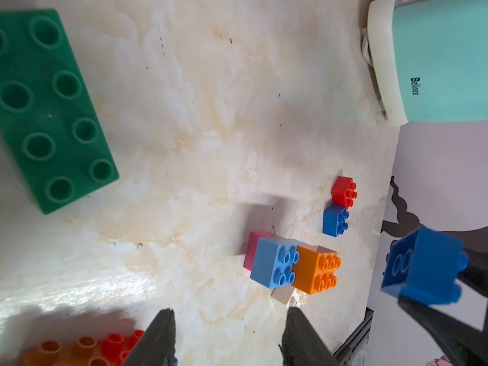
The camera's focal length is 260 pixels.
Query: If this photo were converted to a disparity image with closer points shown lighter, which would be lighter, the loose green brick at x=28, y=106 or the small red brick at x=345, y=191?
Result: the loose green brick
Query: A hand reaching in from which edge of the photo is less likely to knock the small blue brick at x=336, y=219, left or right?
Result: left
Query: Would the small blue brick at x=336, y=219 lead if the loose green brick at x=28, y=106 and the small blue brick at x=336, y=219 got reeled in toward the camera together?
Result: no
Query: If the robot kept only the right half of the image, would the loose green brick at x=28, y=106 still be visible?
Result: no
Query: A stop to keep the loose green brick at x=28, y=106 from being dragged toward the gripper should go on which side of the loose green brick at x=28, y=106, left or right, in the camera's view?
Result: right
